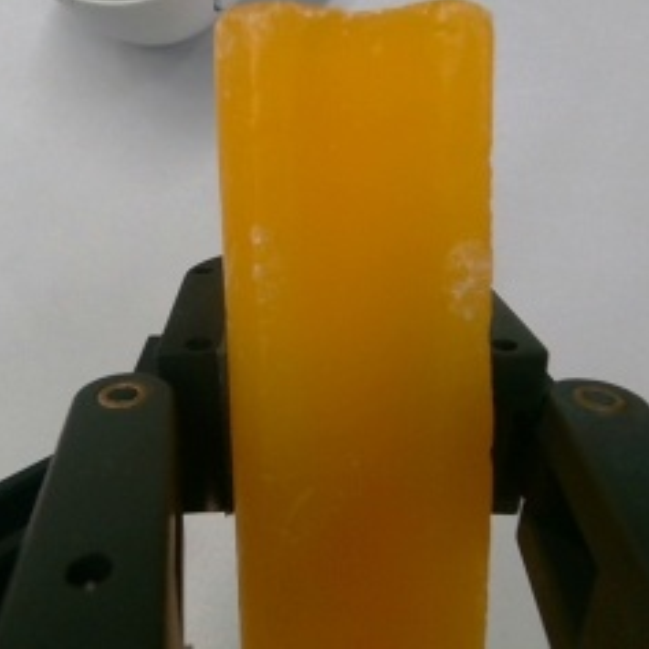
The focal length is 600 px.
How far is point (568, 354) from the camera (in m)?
0.209
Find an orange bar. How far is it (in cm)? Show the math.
Location: (354, 91)
Edges: (228, 324), (488, 324)
Span in pixels = 488 - 228 = 260 px
Real span ~ 3.3 cm
Depth = focal length * real span / span in pixels = 600 * 3.3 / 260 = 7.6 cm
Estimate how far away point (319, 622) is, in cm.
7.8
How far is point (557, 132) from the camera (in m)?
0.220
